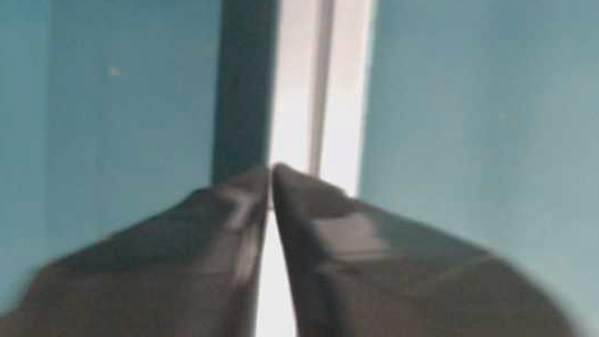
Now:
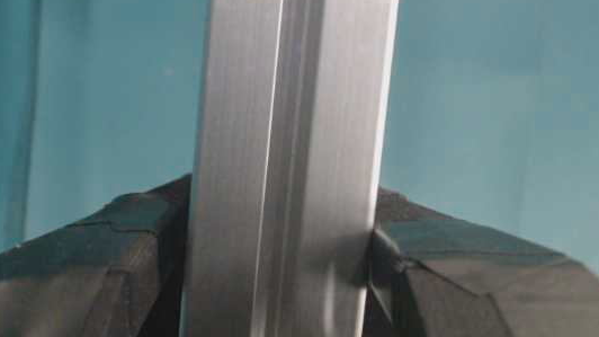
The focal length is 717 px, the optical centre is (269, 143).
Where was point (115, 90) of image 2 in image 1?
[12, 51]
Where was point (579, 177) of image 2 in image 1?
out of view
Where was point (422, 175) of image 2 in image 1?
[526, 173]
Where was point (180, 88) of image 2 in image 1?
[121, 43]
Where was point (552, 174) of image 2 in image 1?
out of view
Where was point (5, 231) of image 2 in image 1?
out of view
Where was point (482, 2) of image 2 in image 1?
out of view
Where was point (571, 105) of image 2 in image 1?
out of view
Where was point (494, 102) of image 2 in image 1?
out of view
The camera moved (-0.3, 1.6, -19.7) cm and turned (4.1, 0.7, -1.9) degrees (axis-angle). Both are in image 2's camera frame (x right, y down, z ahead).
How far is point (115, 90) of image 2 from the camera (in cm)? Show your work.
Same point in image 1: (12, 51)
Lens distortion: small
Without the rotation = (12, 51) rotated by (-4.1, -0.7, 1.9) degrees = (6, 94)
Shift in x = 6 - 115 = -109 px
Pixels from centre = 6 - 269 = -263 px
Depth = (focal length × move right - pixels from centre × move ahead) / shift = (717 × (-0.3) - (-263) × (-19.7)) / (-109) = (-215.1 - 5181.1) / (-109) = -5396.2 / (-109) = 49.5 cm
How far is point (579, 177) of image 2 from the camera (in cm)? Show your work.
Same point in image 1: out of view, so can't triangulate
Estimated depth ≈ 50.1 cm
